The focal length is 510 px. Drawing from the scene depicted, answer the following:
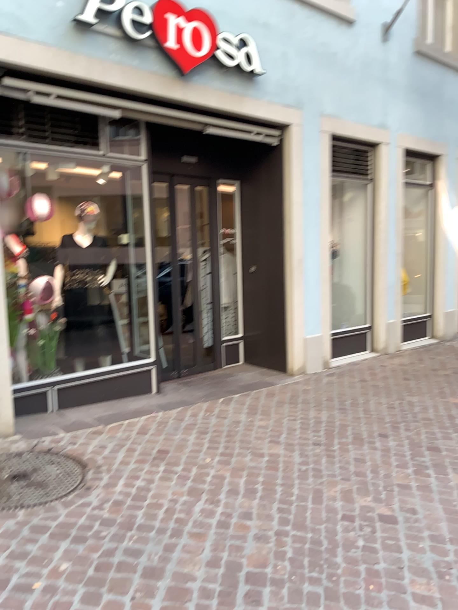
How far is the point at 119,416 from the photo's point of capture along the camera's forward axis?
3.91 metres

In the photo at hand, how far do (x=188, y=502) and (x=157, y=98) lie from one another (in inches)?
123

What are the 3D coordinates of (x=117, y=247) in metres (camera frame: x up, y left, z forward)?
(0.53, 1.09, 4.90)

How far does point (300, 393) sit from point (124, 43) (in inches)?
131

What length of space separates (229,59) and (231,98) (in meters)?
0.33

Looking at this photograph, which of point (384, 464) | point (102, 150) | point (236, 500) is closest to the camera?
point (236, 500)

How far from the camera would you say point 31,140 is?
3.86 m

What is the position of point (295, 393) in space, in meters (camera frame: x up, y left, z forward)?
(-0.85, -0.62, 4.77)

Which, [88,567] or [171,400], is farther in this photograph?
[171,400]

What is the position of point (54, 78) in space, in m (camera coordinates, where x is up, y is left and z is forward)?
(1.59, 1.24, 3.59)

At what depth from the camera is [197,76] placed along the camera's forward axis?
14.4 feet

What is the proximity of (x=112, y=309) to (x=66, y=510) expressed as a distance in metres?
2.43

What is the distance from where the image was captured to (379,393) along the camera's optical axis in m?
4.80

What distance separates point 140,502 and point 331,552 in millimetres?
992

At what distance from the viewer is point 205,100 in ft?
14.6

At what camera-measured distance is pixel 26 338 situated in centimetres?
449

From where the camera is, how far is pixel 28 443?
334 cm

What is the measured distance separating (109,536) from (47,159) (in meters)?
2.90

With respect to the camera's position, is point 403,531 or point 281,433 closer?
point 403,531

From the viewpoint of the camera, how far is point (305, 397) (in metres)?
4.62

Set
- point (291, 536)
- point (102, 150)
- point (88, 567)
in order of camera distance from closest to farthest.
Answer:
point (88, 567) < point (291, 536) < point (102, 150)

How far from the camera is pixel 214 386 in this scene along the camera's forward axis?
4969mm

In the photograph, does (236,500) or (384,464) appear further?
(384,464)
